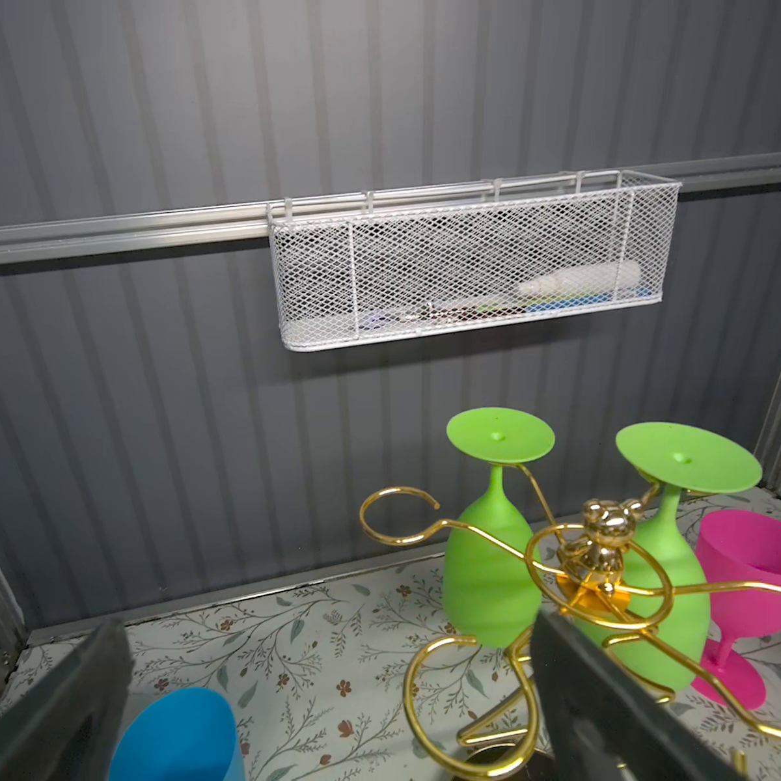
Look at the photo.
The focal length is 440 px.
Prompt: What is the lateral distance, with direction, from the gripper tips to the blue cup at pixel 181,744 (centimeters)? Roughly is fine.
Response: 11 to the left

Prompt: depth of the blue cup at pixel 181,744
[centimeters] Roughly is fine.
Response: 34

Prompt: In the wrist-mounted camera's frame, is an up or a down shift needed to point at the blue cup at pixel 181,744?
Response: down

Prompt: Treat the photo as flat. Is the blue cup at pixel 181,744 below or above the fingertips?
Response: below

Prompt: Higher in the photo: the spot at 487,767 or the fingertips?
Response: the fingertips

